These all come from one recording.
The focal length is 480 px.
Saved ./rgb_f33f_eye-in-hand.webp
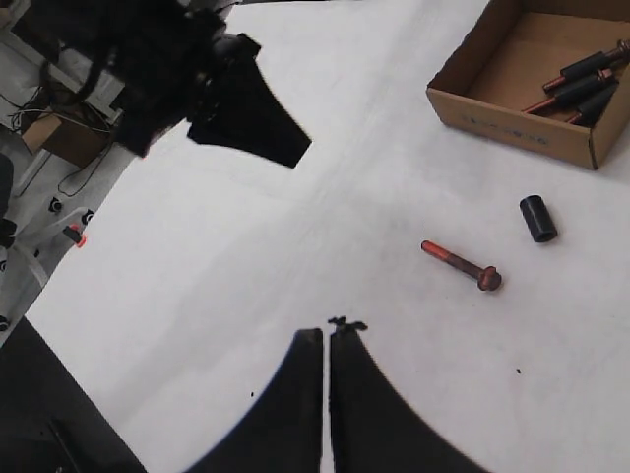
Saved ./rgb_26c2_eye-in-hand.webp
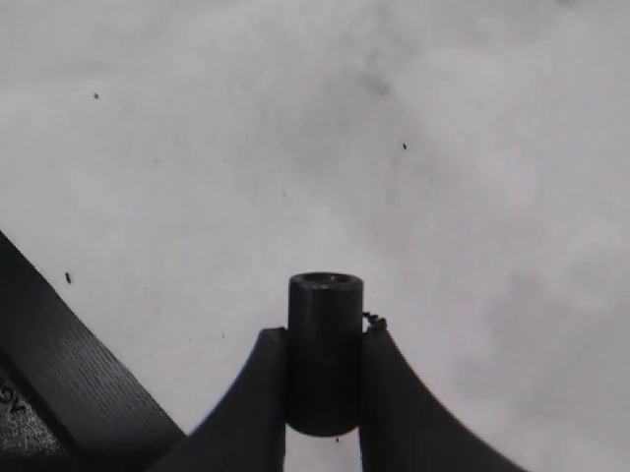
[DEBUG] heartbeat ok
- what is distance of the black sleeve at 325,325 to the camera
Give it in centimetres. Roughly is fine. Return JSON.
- {"answer_cm": 10}
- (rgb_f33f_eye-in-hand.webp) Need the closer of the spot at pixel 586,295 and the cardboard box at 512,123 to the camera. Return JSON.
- {"answer": "spot at pixel 586,295"}
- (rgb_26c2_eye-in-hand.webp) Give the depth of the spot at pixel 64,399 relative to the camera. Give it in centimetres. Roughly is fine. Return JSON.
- {"answer_cm": 34}
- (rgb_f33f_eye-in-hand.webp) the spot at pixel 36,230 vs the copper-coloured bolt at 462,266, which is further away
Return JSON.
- {"answer": "spot at pixel 36,230"}
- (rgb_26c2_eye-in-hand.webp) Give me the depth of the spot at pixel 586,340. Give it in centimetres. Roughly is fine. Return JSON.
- {"answer_cm": 33}
